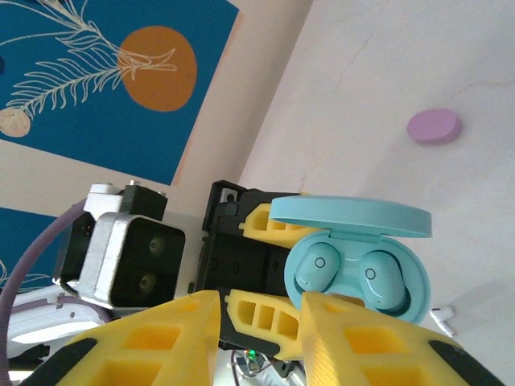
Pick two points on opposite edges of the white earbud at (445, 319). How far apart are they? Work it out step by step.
Real size ≈ 2.1 cm
Edge pixels: (438, 325), (454, 313)
Size in the image = √((454 - 438)² + (325 - 313)²) = 20 px
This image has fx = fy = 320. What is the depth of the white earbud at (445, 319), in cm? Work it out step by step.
Depth = focal length · real size / size in the image = 320 · 2.1 / 20 = 33.6 cm
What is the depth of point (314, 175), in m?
0.56
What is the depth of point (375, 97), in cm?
49.8
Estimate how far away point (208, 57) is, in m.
0.67
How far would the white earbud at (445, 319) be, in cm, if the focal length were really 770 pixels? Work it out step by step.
Depth = focal length · real size / size in the image = 770 · 2.1 / 20 = 80.8 cm
